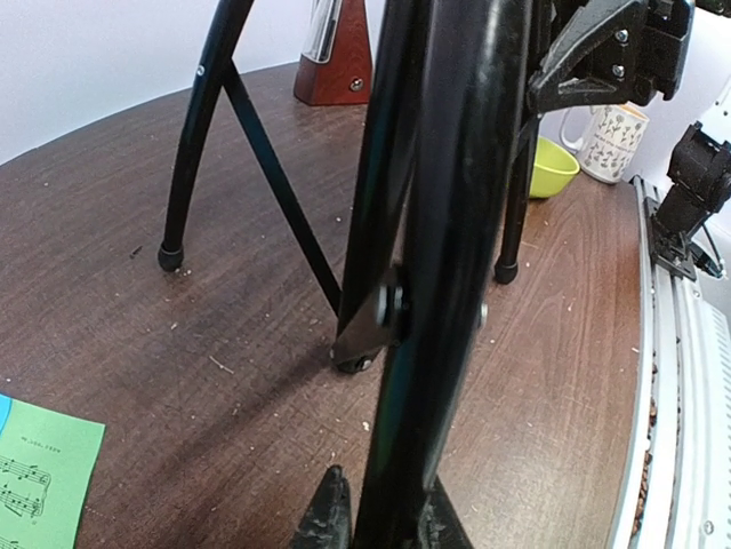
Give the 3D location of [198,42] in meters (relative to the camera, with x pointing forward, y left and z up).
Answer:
(0.519, 0.302, 0.414)

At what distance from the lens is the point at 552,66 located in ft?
0.430

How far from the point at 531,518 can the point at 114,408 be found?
230mm

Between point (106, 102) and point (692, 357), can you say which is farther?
point (106, 102)

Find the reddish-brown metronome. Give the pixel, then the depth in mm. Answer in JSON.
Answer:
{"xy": [337, 58], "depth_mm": 478}

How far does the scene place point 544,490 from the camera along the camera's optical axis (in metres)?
0.176

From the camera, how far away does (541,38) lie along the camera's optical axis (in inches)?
5.20

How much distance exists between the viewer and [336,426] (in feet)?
0.626

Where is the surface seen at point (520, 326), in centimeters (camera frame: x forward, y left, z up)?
(26.3, -10.4, -2.9)

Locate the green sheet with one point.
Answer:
(40, 469)

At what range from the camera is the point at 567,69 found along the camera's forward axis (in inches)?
5.23

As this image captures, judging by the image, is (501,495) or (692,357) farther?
(692,357)

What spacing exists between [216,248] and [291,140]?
20.7 cm

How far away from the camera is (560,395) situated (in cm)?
22.3

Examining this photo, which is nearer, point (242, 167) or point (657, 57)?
point (657, 57)

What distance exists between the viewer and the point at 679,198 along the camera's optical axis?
372 millimetres

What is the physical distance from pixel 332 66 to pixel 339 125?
104 mm

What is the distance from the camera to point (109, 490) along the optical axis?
139 mm

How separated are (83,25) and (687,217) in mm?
841
